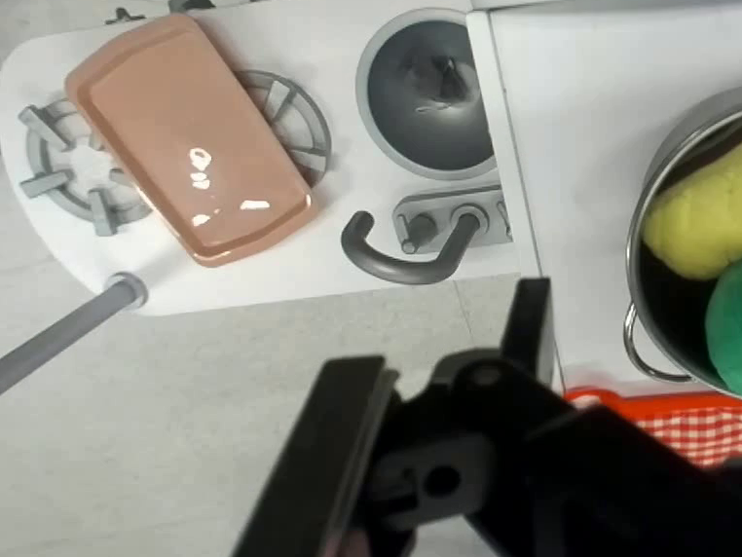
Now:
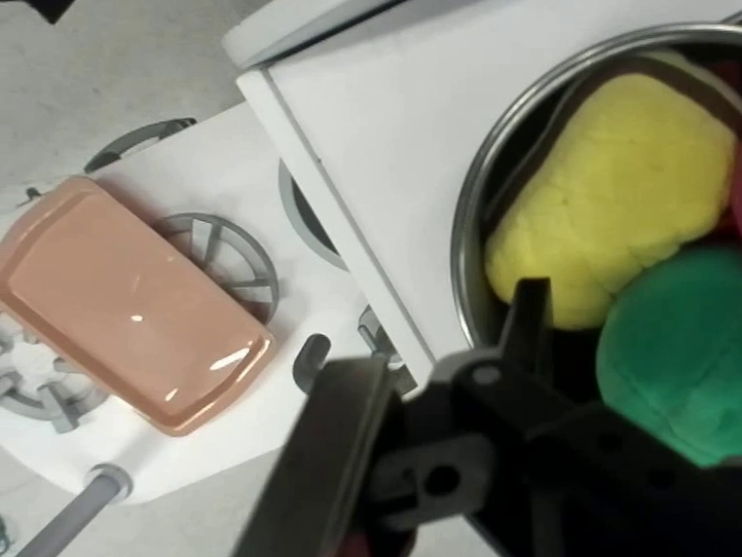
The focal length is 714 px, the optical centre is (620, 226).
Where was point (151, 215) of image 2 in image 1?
[235, 65]
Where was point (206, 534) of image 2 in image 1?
[167, 363]
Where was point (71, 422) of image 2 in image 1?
[111, 228]
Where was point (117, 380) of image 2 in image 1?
[165, 203]
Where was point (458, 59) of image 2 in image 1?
[635, 47]
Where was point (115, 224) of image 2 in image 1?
[203, 64]
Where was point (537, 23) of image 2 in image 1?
[702, 37]
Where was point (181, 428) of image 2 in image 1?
[211, 260]
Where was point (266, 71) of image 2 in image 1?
[489, 15]
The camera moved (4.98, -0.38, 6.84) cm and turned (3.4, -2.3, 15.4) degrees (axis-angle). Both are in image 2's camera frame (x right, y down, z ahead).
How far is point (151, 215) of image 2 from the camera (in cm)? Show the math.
In image 1: (235, 65)
Lens distortion: small
Corrected for the turn = (235, 65) rotated by (-3.4, 2.3, -15.4) degrees = (251, 212)
Shift in x = 251 − 151 = 100 px
Pixels from centre = 251 − 620 = -369 px
Depth = (focal length × move right − pixels from centre × move ahead) ÷ shift = (714 × 4.98 − (-369) × 6.84) ÷ 100 = (3555.72 − (-2523.96)) ÷ 100 = 6079.68 ÷ 100 = 60.8 cm
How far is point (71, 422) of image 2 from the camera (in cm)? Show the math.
In image 1: (111, 228)
Lens distortion: small
Corrected for the turn = (111, 228) rotated by (-3.4, 2.3, -15.4) degrees = (173, 398)
Shift in x = 173 − 71 = 102 px
Pixels from centre = 173 − 620 = -447 px
Depth = (focal length × move right − pixels from centre × move ahead) ÷ shift = (714 × 4.98 − (-447) × 6.84) ÷ 102 = (3555.72 − (-3057.48)) ÷ 102 = 6613.2 ÷ 102 = 64.8 cm
